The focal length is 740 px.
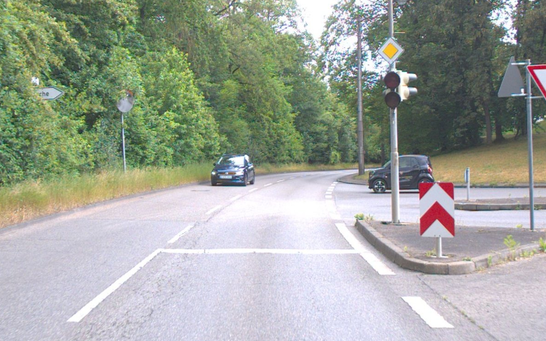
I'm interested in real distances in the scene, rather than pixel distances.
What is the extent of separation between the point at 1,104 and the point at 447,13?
34473 mm

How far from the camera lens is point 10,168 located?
56.4ft

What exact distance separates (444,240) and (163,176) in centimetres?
2007

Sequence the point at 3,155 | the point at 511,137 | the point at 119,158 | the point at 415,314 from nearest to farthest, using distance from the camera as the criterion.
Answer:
the point at 415,314 < the point at 3,155 < the point at 119,158 < the point at 511,137

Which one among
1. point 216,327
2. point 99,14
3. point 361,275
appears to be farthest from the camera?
point 99,14

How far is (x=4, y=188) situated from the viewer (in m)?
17.8

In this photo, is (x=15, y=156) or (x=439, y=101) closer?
(x=15, y=156)

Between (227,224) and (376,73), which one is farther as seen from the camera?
(376,73)

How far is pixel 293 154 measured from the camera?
7956 cm

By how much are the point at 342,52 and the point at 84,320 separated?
50.2 metres

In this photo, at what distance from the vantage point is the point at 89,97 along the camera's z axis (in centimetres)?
2652

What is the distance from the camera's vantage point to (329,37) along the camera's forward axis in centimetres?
5426

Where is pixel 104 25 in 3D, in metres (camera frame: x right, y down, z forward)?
(-6.04, -4.95, 26.40)

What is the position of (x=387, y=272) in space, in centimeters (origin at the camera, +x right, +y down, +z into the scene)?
(156, 132, 1020)

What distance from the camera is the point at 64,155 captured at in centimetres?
1935

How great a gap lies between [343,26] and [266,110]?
15.1 m

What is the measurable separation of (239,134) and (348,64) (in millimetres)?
10158

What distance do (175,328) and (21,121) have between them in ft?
40.2

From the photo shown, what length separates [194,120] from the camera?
37456mm

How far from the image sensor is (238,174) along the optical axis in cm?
3716

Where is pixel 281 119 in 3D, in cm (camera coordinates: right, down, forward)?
(82, -480, 7370)

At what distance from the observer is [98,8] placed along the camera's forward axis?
25154mm

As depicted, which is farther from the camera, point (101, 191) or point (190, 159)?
point (190, 159)
